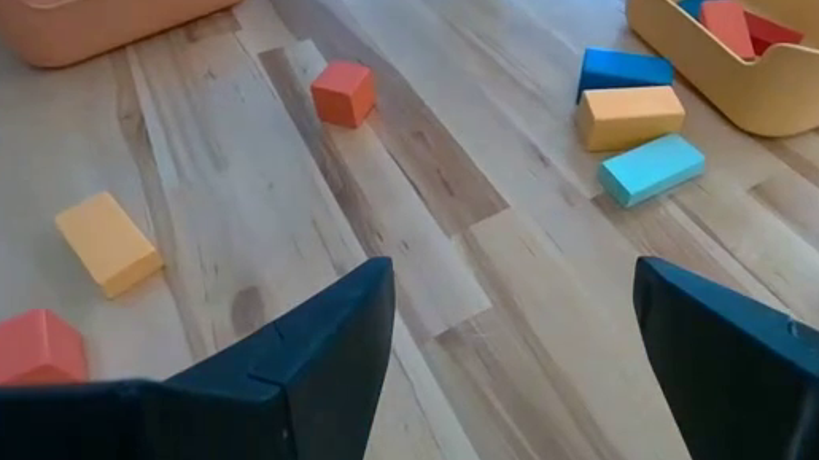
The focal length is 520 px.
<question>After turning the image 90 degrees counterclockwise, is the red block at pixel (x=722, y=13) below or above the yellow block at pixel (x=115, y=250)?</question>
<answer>above</answer>
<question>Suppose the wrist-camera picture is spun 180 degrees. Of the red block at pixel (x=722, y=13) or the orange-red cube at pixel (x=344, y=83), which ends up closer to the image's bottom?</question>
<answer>the red block</answer>
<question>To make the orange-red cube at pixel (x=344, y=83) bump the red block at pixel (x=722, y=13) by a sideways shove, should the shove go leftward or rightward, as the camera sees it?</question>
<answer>rightward</answer>
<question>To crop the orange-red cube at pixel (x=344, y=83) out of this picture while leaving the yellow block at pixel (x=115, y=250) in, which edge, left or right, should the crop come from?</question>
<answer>right</answer>
